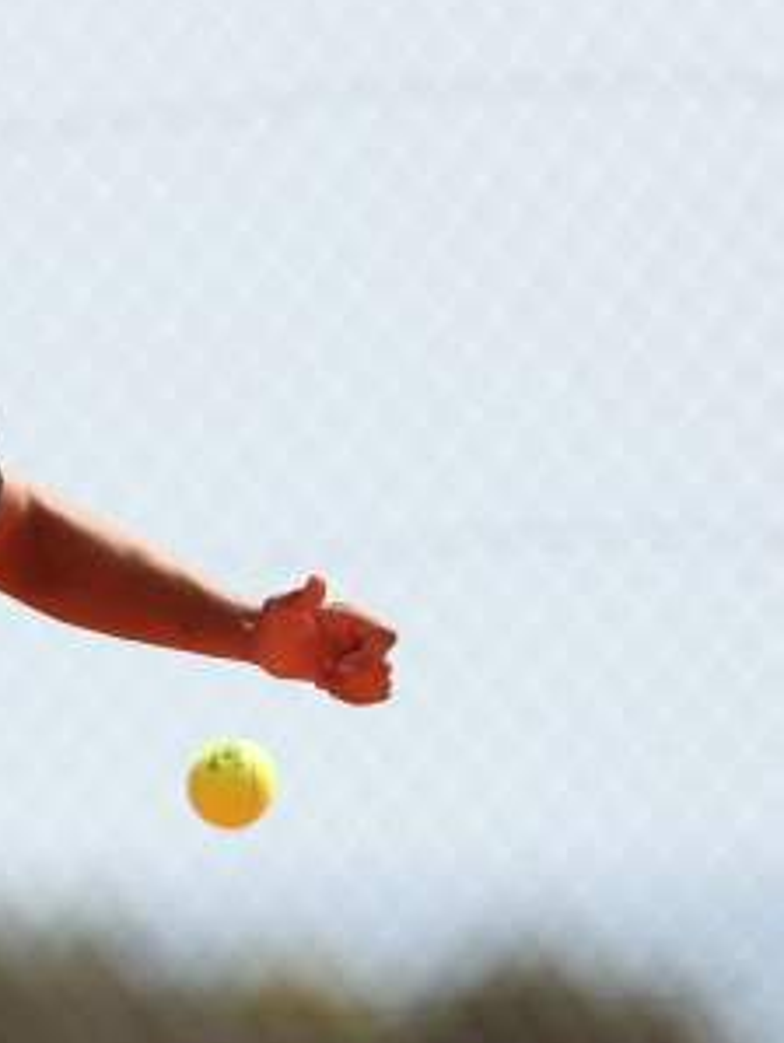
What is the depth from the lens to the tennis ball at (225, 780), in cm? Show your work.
Opposite edges: (184, 785), (277, 785)
True size parallel to the image plane: about 11.5 cm
Size in pixels = 277 - 184 = 93 px
Focal length: about 10170 px
Distance from the camera = focal length * true size / size in pixels = 10170 * 11.5 / 93 = 1257.6 cm
